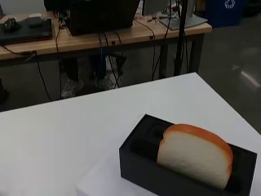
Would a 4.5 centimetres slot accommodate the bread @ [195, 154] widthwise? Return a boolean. false
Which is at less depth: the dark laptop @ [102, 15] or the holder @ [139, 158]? the holder
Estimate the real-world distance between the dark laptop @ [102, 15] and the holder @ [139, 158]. 108.4 centimetres
